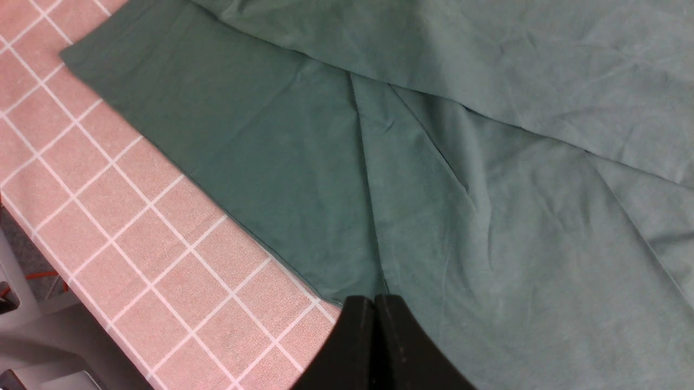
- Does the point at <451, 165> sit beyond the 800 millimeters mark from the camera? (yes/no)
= No.
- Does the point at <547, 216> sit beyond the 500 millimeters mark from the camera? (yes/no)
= No.
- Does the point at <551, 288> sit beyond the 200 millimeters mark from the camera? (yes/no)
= Yes.
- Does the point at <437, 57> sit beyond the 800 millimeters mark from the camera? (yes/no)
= No.
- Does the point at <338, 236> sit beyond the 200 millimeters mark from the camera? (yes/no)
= Yes.
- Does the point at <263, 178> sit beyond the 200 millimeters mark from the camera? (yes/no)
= Yes.
